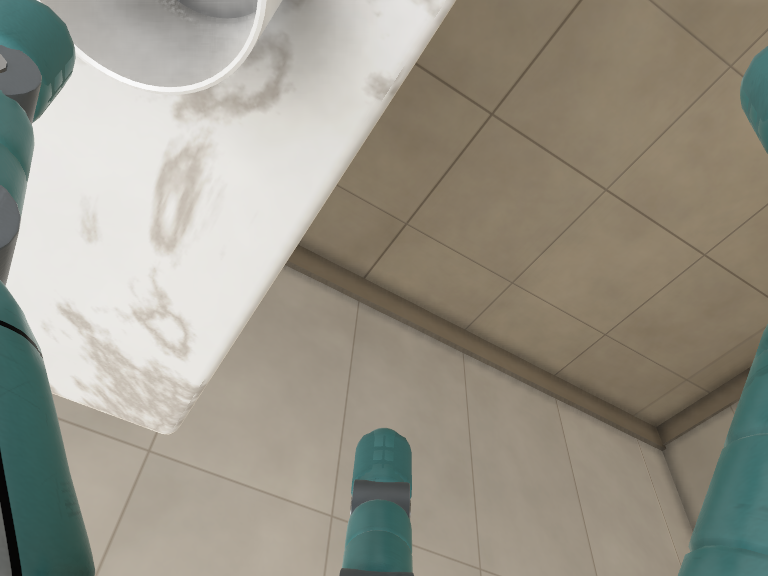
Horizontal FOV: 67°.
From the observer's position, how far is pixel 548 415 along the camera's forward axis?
1445 millimetres

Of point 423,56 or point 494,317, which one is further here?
point 494,317

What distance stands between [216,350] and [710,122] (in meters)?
1.088

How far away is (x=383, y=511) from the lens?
154mm

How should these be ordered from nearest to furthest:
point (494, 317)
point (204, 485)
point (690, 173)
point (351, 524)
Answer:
point (351, 524) < point (204, 485) < point (690, 173) < point (494, 317)

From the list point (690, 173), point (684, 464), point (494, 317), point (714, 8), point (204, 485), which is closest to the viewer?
point (204, 485)

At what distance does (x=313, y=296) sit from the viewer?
4.122ft

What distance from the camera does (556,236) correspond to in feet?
4.187

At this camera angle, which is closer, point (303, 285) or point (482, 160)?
point (482, 160)

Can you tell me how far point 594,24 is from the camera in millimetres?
996

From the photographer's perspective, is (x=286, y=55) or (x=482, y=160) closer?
(x=286, y=55)

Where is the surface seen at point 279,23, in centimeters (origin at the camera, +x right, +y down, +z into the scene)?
(-4.4, -11.1, 24.2)

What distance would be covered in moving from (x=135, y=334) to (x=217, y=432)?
592 mm

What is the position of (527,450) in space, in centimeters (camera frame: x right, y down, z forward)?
(32.6, 36.9, 130.7)

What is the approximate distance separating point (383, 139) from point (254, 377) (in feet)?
1.724

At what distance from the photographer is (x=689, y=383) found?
1.554 m

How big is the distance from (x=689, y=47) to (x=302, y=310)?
2.861 feet

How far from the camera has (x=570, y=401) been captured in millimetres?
1518

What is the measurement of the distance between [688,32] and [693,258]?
0.509 meters

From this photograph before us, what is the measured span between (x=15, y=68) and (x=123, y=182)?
219 mm

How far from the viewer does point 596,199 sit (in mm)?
1213

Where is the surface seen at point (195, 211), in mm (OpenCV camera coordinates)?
(-100, -40, 304)

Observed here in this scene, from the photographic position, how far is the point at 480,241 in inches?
50.96
